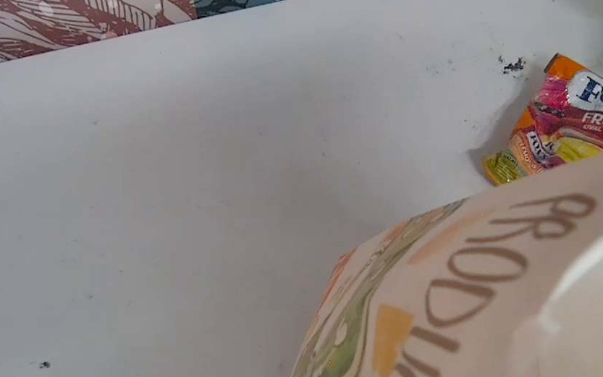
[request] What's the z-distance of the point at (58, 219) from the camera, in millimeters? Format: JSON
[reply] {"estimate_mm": 383}
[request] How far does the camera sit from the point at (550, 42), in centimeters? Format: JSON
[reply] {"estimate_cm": 50}
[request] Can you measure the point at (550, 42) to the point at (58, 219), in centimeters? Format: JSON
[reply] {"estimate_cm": 48}
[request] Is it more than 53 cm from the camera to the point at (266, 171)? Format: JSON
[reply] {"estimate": false}
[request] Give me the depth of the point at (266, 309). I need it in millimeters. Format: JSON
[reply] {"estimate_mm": 353}
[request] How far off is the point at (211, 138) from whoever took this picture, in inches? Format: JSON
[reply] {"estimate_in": 17}
